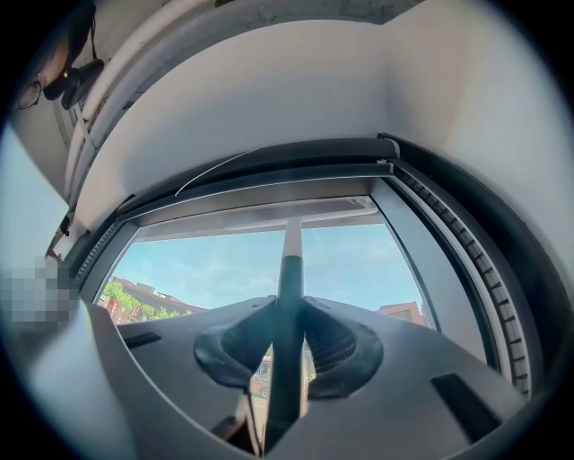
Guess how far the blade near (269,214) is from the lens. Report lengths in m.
0.328 meters
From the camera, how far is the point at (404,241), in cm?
15.4 centimeters
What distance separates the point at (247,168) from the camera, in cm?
20.4 centimeters
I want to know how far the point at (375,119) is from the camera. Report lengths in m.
0.210 meters
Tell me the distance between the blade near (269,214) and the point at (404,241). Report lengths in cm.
27.6 centimeters
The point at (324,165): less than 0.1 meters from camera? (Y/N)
N
